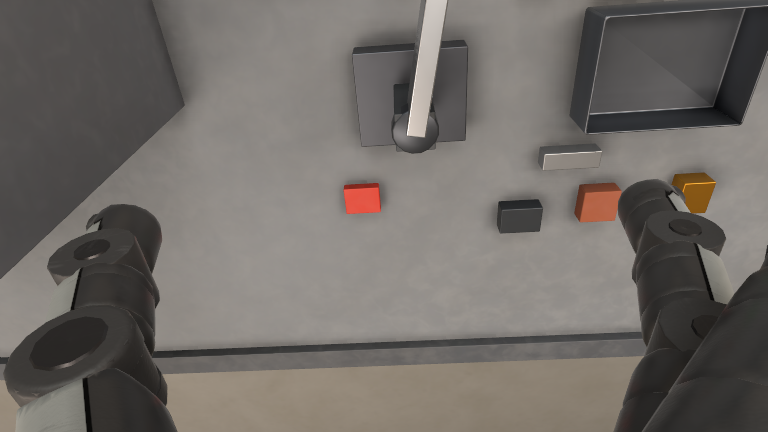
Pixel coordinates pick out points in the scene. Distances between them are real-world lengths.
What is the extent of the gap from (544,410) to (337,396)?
1.124 metres

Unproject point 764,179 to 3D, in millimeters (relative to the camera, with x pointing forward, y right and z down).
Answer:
(784, 641, -62)

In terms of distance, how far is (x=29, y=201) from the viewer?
41.3cm

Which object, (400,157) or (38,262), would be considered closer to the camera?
(400,157)

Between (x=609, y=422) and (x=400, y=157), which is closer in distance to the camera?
(x=400, y=157)

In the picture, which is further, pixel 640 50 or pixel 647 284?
pixel 640 50

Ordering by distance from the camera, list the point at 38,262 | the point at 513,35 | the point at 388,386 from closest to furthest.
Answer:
the point at 513,35 → the point at 38,262 → the point at 388,386

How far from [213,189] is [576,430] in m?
2.604

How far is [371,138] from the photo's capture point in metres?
0.707

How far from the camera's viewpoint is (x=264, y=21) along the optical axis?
655 mm

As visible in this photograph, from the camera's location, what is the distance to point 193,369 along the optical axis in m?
1.036

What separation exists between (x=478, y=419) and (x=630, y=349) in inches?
70.85

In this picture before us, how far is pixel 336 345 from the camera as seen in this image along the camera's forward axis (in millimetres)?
1011

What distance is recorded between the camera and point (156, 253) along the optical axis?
131 millimetres

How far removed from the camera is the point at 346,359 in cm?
101.3

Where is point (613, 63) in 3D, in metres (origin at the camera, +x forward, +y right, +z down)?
(0.679, 0.335, -0.223)

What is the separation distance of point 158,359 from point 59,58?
29.59 inches

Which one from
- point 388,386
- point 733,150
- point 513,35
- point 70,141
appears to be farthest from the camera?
point 388,386

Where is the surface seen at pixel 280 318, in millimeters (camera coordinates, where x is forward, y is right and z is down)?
(975, -217, 215)

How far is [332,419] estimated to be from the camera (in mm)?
2590

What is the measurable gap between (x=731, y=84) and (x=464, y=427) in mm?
2387

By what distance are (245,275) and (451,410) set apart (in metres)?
1.982

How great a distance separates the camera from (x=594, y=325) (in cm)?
97.6
